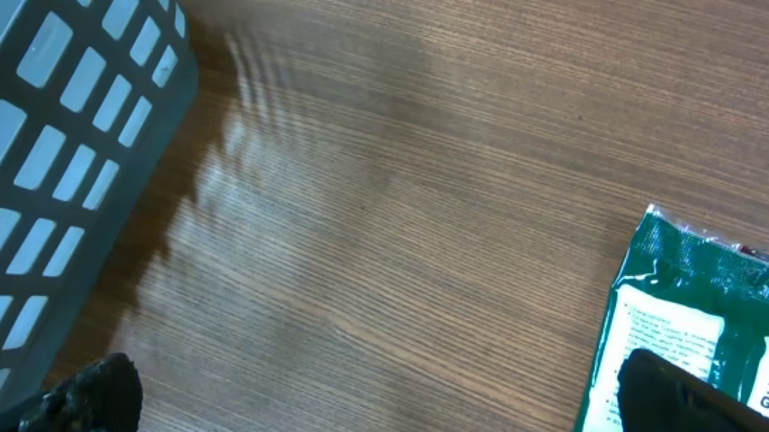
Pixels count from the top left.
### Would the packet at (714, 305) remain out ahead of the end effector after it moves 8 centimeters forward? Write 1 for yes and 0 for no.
1

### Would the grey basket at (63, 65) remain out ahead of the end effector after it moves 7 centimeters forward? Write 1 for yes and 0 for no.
1

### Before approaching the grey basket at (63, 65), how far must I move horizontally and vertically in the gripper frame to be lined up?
You'd move 12.6 centimeters left and 4.6 centimeters up.

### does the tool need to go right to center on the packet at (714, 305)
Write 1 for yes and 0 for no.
1

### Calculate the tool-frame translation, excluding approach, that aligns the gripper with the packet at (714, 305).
It's 17.2 centimeters right and 7.2 centimeters down in the gripper's frame.

